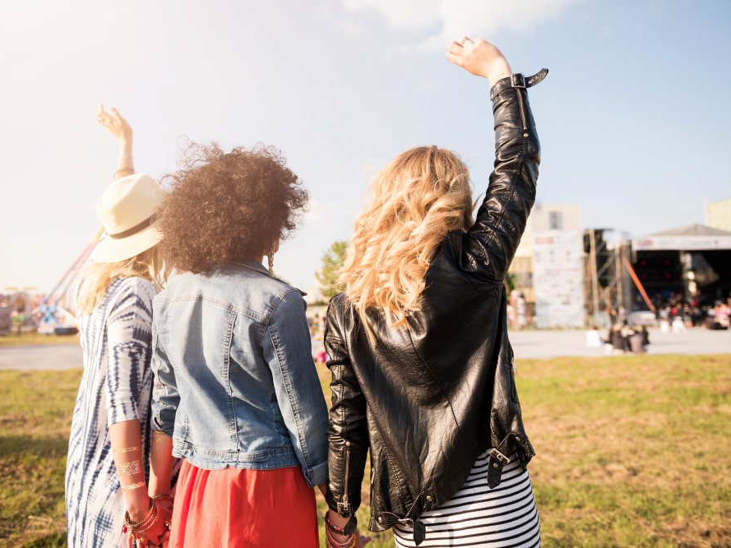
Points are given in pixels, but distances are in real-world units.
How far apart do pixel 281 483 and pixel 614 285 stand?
29066mm

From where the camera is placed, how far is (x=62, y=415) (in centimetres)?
702

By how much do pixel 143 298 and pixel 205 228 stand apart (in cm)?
43

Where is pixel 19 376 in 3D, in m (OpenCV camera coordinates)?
(-7.45, 2.21, 10.85)

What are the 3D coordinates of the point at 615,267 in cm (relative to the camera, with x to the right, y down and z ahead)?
(1374, -36, 2700)

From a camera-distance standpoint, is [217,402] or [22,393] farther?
[22,393]

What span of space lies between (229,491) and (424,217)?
3.28 ft

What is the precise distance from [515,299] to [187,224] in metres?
28.0

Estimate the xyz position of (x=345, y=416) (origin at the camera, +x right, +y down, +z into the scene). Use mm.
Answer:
(-61, 444, 1551)

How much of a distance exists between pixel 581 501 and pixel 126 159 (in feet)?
12.6

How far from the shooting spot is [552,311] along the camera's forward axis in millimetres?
26978

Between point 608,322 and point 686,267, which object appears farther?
point 686,267

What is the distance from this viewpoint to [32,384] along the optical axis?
9771mm

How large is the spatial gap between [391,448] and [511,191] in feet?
2.75

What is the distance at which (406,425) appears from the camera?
1.46 m

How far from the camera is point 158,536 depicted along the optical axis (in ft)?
5.57

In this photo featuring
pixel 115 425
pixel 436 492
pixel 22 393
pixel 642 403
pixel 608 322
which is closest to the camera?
pixel 436 492

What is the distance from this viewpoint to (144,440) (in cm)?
183

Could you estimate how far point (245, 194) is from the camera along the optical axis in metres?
1.61

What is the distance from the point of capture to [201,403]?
5.19 feet

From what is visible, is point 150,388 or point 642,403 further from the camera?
point 642,403

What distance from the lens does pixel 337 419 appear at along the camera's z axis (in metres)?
1.55

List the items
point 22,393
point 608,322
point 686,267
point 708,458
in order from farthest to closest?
point 686,267, point 608,322, point 22,393, point 708,458
